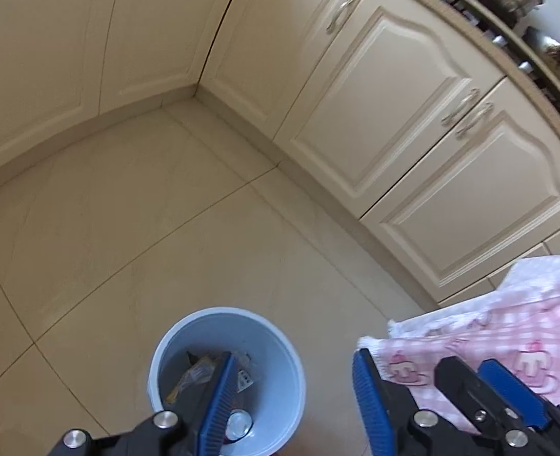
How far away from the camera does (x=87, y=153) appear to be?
86.0 centimetres

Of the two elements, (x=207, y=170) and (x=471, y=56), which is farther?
(x=207, y=170)

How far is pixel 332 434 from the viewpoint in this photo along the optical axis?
66.7cm

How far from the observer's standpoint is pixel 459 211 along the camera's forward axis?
2.655ft

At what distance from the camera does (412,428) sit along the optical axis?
65 mm

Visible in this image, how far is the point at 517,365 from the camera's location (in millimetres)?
202

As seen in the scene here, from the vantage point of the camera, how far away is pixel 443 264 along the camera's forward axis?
0.918m

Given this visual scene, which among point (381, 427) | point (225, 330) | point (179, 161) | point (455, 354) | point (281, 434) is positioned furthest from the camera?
point (179, 161)

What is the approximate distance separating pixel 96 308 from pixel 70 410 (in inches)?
9.66

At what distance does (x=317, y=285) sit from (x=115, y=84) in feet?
2.944

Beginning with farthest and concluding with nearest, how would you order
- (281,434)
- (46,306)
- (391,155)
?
(391,155) > (46,306) > (281,434)

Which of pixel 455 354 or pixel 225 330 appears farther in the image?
pixel 225 330

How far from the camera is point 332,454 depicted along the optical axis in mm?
634

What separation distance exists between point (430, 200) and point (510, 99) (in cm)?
39.1

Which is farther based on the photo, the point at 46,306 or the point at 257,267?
the point at 257,267

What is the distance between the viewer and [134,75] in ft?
2.828

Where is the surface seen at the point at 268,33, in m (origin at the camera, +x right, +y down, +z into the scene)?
(-0.043, -0.636, 0.888)

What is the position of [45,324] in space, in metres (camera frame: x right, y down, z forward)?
(-0.542, 0.192, 0.552)

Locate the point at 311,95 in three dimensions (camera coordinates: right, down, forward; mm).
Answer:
(91, -418, 926)

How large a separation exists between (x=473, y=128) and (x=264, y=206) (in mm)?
672

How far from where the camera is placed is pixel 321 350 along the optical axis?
2.637ft

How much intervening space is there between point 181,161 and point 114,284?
47.4cm

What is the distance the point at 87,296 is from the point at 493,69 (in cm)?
111.5
